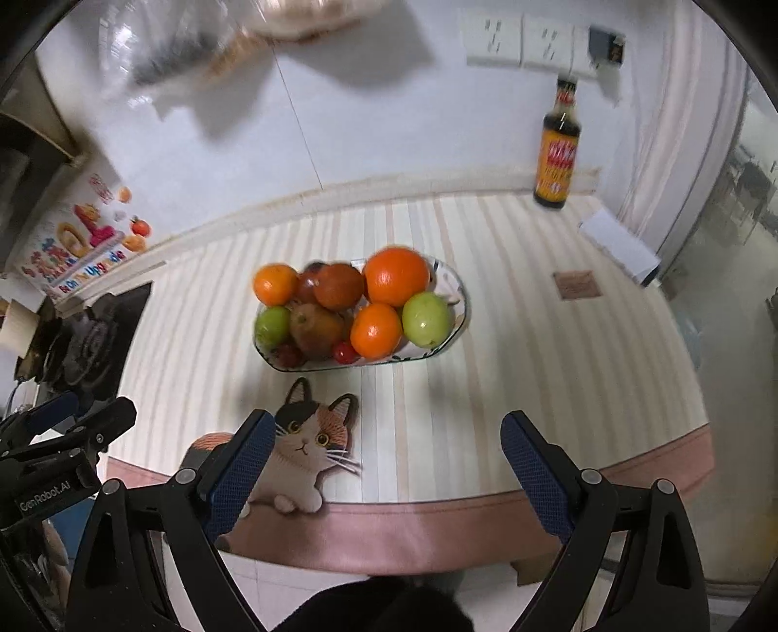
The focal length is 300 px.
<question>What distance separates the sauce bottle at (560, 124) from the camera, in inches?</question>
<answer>That's 12.6 inches.</answer>
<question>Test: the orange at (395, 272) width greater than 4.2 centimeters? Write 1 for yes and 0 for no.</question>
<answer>1</answer>
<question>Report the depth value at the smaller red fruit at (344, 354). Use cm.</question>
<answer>That's 33.2 centimeters.</answer>
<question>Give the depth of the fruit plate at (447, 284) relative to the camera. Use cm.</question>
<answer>Approximately 37.9 centimeters.</answer>
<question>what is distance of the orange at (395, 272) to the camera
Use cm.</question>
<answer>Roughly 33.0 centimeters.</answer>
